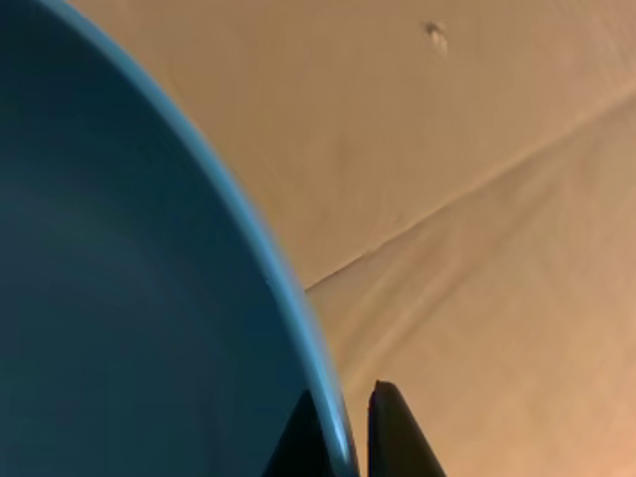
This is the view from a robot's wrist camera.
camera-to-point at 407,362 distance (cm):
51
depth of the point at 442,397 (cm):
52
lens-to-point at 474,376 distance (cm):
50
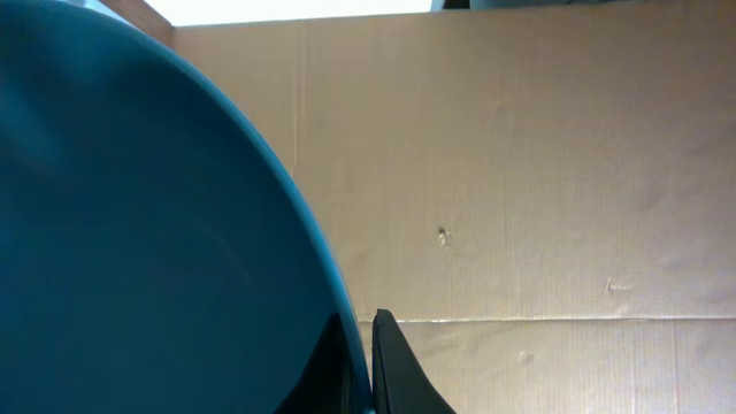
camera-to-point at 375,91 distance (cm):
49
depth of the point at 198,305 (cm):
14
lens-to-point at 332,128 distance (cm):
49
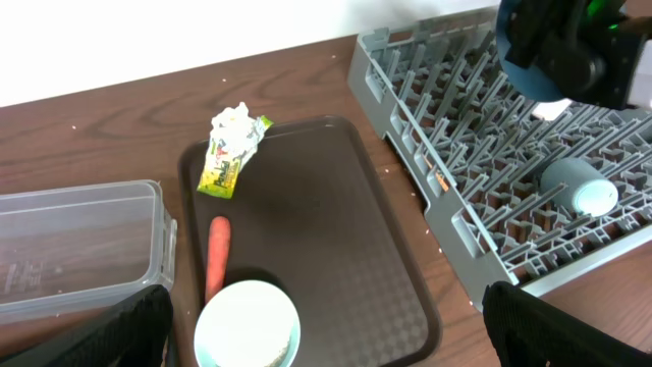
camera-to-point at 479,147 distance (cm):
52
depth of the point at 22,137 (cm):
53
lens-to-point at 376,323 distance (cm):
44
